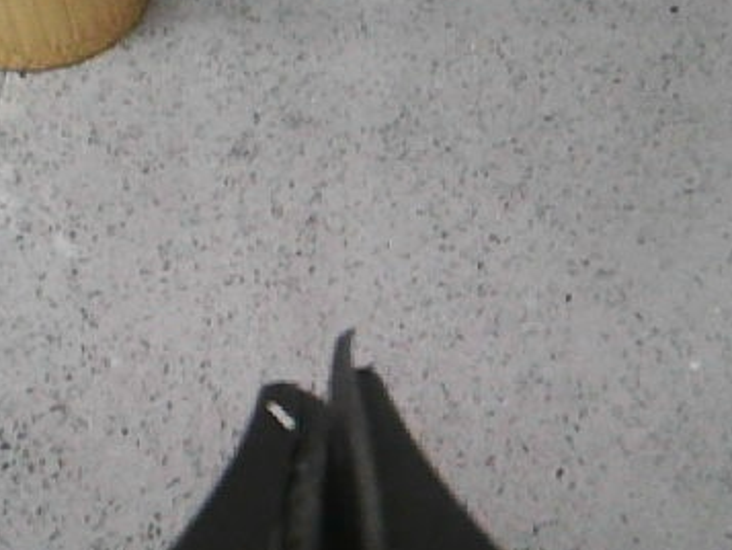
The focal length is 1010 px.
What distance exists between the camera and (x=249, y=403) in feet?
0.934

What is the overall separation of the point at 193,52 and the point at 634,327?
17.3 centimetres

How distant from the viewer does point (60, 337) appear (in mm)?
291

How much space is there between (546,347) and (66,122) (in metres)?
0.171

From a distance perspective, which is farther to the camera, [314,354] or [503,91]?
[503,91]

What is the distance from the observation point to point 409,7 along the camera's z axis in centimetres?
36.4

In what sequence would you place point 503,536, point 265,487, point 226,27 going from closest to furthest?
point 265,487 < point 503,536 < point 226,27

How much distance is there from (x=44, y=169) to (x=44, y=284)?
0.043m

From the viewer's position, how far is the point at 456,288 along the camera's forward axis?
0.306m

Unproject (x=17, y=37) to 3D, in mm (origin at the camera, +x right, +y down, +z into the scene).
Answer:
(-116, -78, 325)

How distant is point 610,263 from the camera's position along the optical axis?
31.3cm

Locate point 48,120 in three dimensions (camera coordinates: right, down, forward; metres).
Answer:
(-0.107, -0.052, 0.330)

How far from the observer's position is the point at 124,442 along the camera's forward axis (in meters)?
0.277

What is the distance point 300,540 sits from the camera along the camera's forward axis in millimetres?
84

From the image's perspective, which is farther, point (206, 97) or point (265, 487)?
point (206, 97)

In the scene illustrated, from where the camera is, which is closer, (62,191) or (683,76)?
(62,191)

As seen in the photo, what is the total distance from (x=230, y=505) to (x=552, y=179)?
0.839ft

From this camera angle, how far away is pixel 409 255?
0.311 m

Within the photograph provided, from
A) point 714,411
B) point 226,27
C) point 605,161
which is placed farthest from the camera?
point 226,27

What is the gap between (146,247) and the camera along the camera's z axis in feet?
1.010

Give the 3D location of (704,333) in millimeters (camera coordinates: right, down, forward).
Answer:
(97, 16, 303)

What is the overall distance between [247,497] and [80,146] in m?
0.258

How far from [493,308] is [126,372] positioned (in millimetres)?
108
